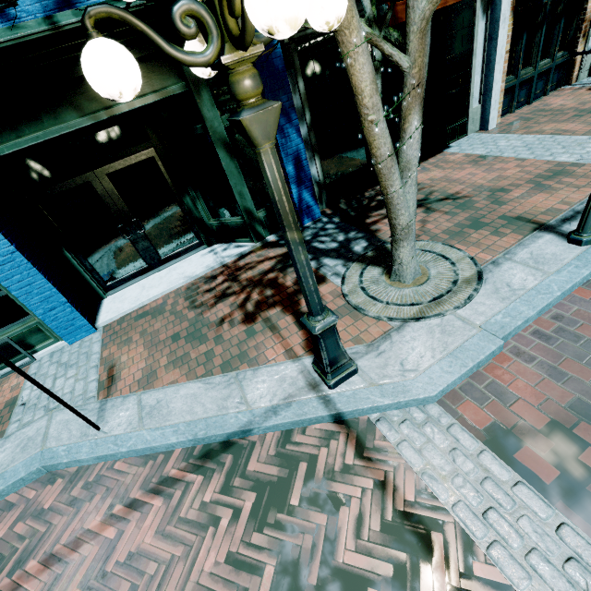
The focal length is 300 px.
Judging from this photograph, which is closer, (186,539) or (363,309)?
(186,539)

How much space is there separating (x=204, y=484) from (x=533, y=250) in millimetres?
4850

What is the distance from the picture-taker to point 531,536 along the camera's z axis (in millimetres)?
2023

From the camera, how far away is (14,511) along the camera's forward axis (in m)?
3.27

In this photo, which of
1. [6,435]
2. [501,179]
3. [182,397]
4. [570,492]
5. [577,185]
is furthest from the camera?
[501,179]

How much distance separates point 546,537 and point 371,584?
4.03 ft

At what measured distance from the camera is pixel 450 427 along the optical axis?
8.82ft

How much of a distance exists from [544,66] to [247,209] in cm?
936

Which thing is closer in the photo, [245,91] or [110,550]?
[245,91]

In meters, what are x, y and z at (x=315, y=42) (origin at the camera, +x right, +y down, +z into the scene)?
(0.36, -4.54, 5.32)

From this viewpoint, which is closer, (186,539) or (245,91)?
(245,91)

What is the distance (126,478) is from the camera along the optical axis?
10.5 feet

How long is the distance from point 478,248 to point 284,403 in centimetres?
351

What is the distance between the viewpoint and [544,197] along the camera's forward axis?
15.9ft

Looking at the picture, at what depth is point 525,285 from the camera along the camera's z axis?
3512 millimetres

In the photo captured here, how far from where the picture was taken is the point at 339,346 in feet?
9.85

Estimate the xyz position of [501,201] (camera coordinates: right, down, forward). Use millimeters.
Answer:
(3547, -1611, 5078)

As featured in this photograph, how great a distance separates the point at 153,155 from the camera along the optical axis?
5.62m

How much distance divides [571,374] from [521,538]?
1555 mm

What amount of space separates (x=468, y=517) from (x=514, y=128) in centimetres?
893

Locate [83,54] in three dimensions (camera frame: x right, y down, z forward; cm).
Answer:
(-95, -108, 133)

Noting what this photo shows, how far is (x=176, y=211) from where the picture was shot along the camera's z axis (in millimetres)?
6301

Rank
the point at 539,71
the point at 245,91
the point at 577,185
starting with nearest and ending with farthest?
the point at 245,91 < the point at 577,185 < the point at 539,71
